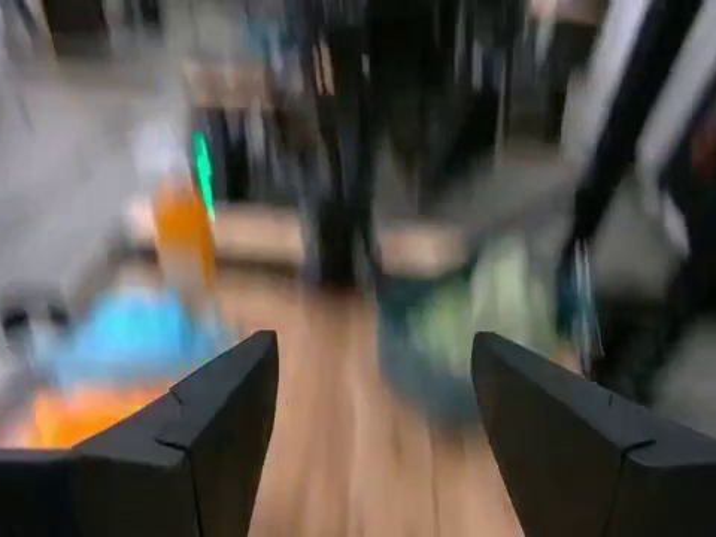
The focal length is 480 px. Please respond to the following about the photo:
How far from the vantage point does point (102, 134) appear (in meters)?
3.376

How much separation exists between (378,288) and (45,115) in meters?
3.900

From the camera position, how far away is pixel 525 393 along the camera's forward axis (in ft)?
0.272

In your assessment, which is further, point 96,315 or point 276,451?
point 96,315

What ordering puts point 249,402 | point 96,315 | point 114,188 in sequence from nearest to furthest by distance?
point 249,402 → point 96,315 → point 114,188

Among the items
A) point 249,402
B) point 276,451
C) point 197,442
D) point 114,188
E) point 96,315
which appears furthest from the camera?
point 114,188

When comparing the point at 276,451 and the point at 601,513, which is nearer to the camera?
the point at 601,513

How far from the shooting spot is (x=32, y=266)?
2138mm

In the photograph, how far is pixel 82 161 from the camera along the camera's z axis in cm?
302.7

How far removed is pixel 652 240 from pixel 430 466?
2776mm

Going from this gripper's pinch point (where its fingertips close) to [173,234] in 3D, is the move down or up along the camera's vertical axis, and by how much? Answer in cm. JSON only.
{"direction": "up", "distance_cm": 6.5}

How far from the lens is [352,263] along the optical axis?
77.7cm

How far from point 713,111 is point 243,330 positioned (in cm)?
284.8

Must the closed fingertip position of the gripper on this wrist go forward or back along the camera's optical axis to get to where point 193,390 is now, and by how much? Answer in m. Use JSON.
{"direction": "back", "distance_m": 0.036}

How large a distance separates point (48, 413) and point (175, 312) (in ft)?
0.827

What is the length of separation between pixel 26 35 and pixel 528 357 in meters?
5.889

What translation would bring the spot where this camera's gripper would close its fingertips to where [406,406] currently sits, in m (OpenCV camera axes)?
(0.056, 0.156, 0.507)

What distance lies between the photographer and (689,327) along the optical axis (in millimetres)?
801

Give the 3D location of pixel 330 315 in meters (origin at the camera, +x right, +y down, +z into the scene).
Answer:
(-0.043, 0.073, 0.747)

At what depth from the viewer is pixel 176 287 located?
26.87 inches

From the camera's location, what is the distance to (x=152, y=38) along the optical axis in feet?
16.257

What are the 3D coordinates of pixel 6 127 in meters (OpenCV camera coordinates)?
(-2.538, -1.019, 3.356)

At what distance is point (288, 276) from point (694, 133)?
2.791m

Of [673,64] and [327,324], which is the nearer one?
[673,64]

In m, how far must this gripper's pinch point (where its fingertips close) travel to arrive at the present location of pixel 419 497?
0.475

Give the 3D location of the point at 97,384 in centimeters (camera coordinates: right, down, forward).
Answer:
(-30.4, 13.5, 54.8)

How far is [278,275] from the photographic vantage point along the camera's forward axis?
0.805m
